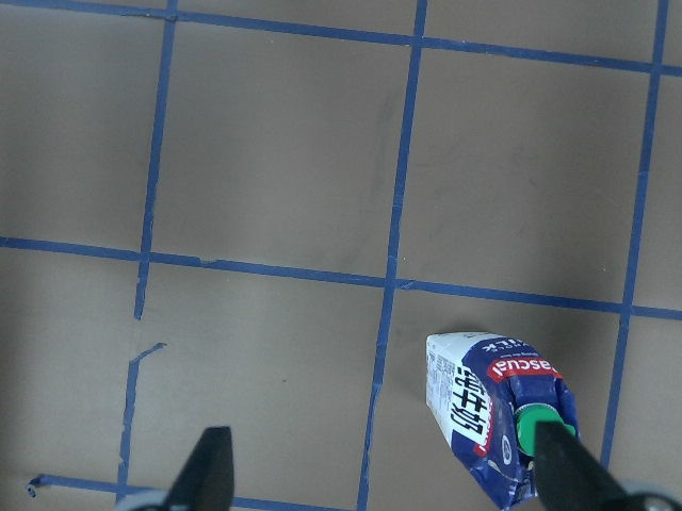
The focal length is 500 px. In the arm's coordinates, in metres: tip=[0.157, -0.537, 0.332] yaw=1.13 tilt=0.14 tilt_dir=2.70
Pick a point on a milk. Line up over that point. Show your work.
Milk: at (501, 421)
Where the gripper would land: (357, 322)
Gap right in the image ≈ 0.088 m
Gap up in the image ≈ -0.048 m
Image right, in the arm's axes = (cos(yaw), sin(yaw)) = (cos(1.13), sin(1.13)) = (0.427, 0.904)
Image up, in the arm's axes = (-sin(yaw), cos(yaw)) = (-0.904, 0.427)
Move = gap right × image right + gap up × image up = 0.088 × (0.427, 0.904) + (-0.048) × (-0.904, 0.427) = (0.081, 0.059) m
Target = tip + move = (0.157, -0.537) + (0.081, 0.059) = (0.238, -0.478) m
Distance to move = √(0.081² + 0.059²) = 0.100 m
Lined up already (within 0.02 m)? 0.100 ≥ 0.02, so no
